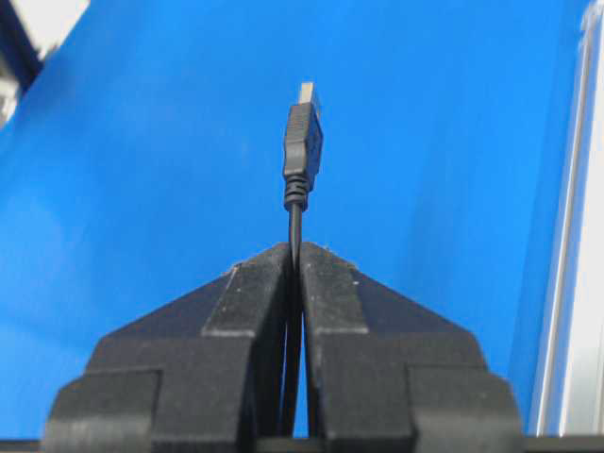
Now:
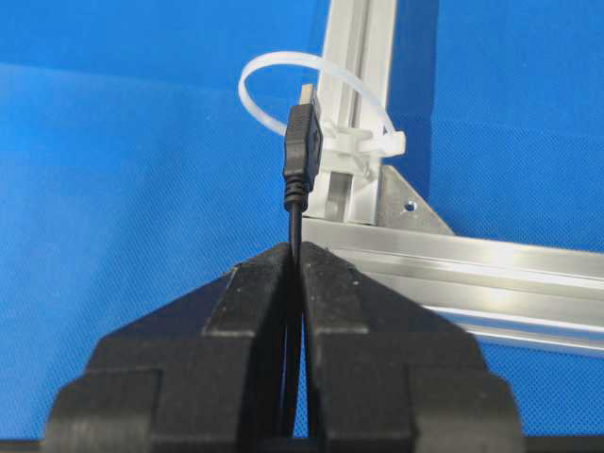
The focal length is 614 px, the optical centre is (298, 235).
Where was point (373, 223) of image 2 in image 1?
out of view
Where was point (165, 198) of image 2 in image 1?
out of view
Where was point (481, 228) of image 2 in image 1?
out of view
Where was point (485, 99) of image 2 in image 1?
out of view
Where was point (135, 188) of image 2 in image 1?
out of view
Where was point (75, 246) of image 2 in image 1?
out of view
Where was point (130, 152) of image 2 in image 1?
out of view
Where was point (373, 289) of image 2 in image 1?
on the gripper
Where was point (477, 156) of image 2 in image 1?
out of view
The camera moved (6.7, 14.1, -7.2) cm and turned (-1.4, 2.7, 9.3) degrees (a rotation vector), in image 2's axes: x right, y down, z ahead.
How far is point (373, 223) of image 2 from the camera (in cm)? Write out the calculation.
In image 1: out of view, so can't triangulate
Depth: about 22.2 cm
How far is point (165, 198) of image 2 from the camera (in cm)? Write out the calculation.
In image 1: out of view, so can't triangulate
Depth: about 26.0 cm
